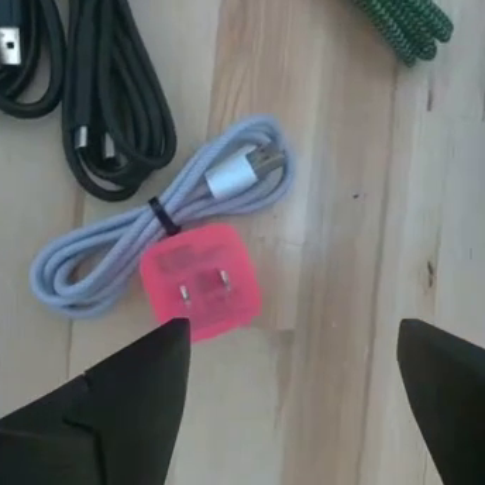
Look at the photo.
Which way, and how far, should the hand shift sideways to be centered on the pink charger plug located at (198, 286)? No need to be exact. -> 3 centimeters to the left
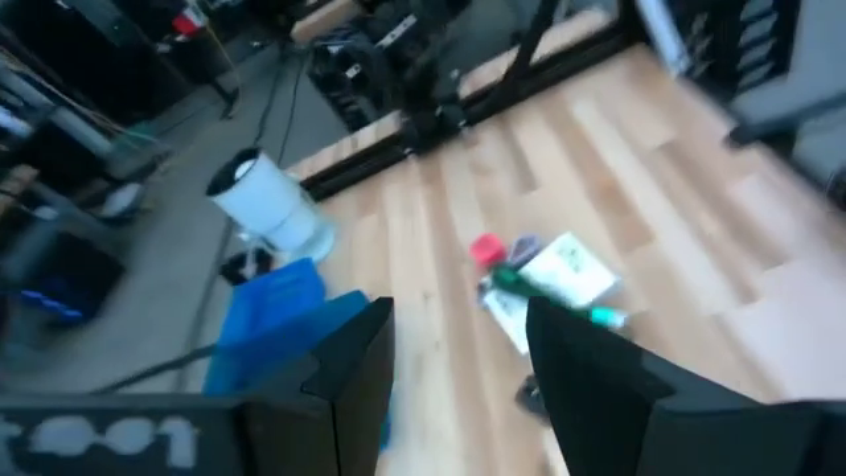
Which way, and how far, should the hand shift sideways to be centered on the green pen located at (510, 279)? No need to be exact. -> 8 centimeters to the right
